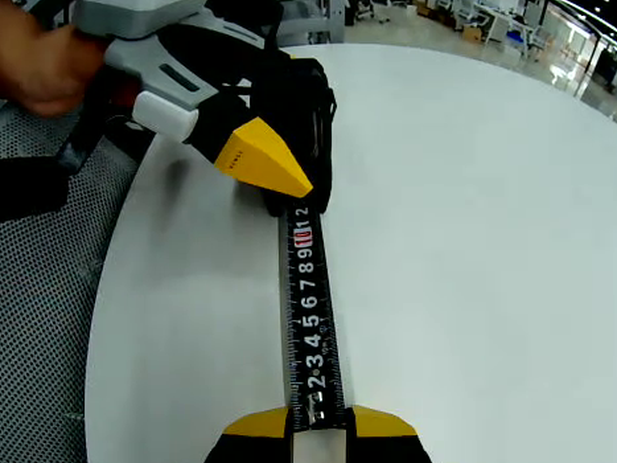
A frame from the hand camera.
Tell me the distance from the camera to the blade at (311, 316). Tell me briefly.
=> Its depth is about 12.0 cm.
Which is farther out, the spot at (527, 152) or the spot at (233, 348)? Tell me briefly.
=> The spot at (527, 152), I'd say.
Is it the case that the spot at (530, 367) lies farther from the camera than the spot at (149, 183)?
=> No
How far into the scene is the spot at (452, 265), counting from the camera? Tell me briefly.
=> Estimated at 15.8 cm.
